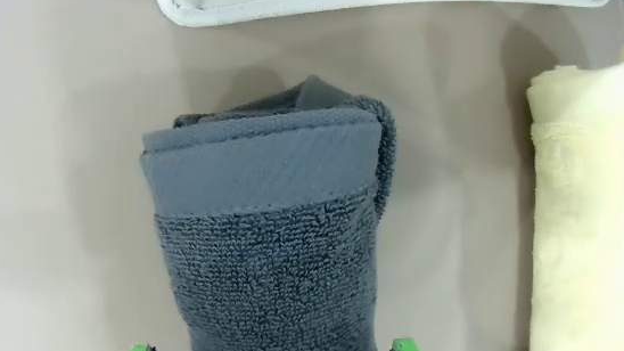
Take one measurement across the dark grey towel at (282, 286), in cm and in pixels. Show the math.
True size: about 7.3 cm
Edges: (172, 285), (375, 288)
Apparent size = sqrt((375 - 172)^2 + (288 - 285)^2) = 203 px
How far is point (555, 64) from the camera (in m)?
0.19
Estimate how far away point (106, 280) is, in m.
0.20
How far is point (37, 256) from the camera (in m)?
0.20
